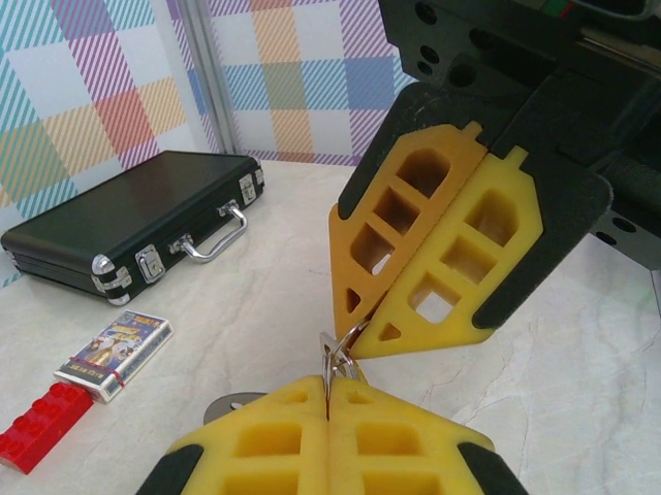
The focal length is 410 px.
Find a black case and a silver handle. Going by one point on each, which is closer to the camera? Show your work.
Black case: at (108, 241), depth ≈ 44.2 cm
Silver handle: at (184, 244), depth ≈ 49.6 cm
Depths: 44.2 < 49.6
Closer: black case
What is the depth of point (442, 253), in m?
0.094
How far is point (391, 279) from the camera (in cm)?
10.0
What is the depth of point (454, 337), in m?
0.094
